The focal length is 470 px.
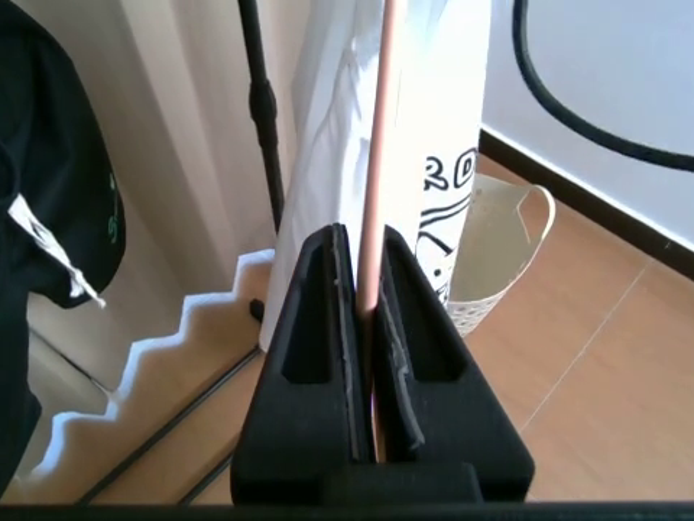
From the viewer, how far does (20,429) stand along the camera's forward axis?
0.475 metres

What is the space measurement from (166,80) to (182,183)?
0.228 meters

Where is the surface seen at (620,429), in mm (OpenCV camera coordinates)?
(660, 408, 1166)

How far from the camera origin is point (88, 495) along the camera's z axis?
3.438ft

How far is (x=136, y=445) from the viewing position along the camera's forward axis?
1127 mm

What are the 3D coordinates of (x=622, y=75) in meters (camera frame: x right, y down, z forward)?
(0.686, -0.462, 1.206)

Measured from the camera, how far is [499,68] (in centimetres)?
143.6

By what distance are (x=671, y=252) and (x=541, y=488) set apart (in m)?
0.785

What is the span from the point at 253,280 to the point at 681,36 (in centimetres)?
118.5

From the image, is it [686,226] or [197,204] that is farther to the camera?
[686,226]

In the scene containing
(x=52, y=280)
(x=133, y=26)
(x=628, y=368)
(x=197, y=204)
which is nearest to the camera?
(x=52, y=280)

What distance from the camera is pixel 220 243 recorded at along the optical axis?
3.730 feet

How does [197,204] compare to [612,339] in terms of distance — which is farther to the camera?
[612,339]

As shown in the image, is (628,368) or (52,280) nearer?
(52,280)

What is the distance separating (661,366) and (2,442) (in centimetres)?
142.0

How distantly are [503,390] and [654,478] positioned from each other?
1.190ft

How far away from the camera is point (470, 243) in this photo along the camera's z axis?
4.200 ft

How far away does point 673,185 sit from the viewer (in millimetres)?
1278

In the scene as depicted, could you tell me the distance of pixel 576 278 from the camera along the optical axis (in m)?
1.413

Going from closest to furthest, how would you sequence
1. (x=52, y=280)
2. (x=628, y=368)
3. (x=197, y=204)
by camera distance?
(x=52, y=280) → (x=197, y=204) → (x=628, y=368)

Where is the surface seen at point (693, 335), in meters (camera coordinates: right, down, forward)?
(0.927, 0.200, 1.306)

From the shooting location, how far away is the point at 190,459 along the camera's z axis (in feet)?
3.659

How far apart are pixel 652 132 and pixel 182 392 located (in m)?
1.382
